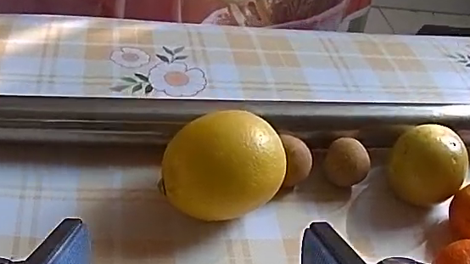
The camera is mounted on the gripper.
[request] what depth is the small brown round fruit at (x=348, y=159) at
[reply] 0.345 metres.
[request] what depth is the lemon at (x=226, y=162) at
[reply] 0.298 metres.
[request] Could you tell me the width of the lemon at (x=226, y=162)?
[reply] 0.062 metres.
